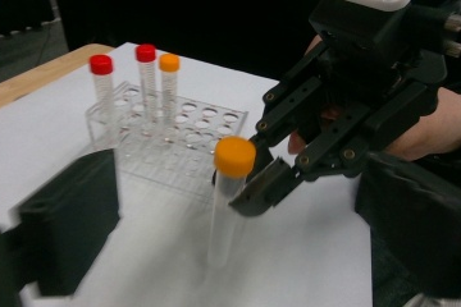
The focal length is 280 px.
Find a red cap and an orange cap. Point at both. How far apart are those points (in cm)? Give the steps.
Red cap: at (100, 62), depth ~ 24.7 cm
Orange cap: at (234, 149), depth ~ 13.7 cm
Gap in the image plane ~ 13.6 cm
Depth gap = 24.7 - 13.7 = 11.0 cm
Distance = sqrt(gap in the image plane**2 + depth gap**2) = sqrt(13.6**2 + 11.0**2) = 17.5 cm
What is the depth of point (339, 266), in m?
0.256
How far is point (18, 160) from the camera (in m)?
0.318
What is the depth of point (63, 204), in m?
0.064
